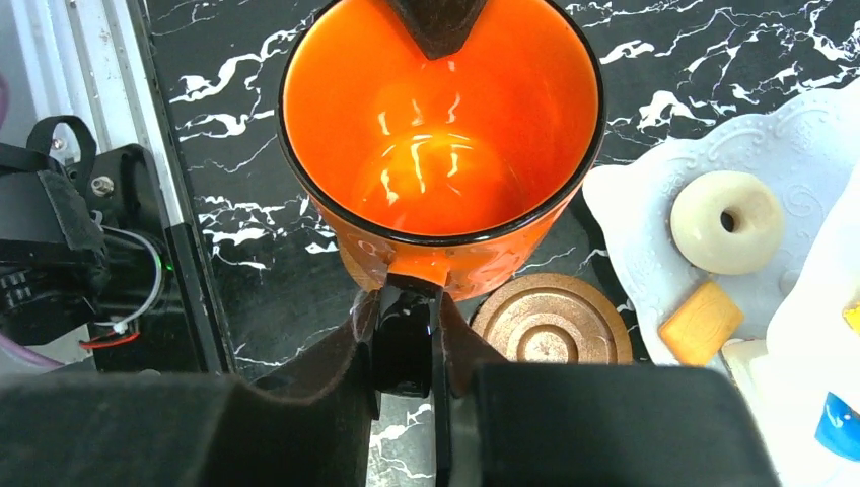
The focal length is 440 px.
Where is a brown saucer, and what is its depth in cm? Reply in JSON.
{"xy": [548, 320], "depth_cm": 29.8}
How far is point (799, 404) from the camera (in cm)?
25.3
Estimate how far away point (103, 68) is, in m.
0.348
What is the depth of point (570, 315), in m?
0.298
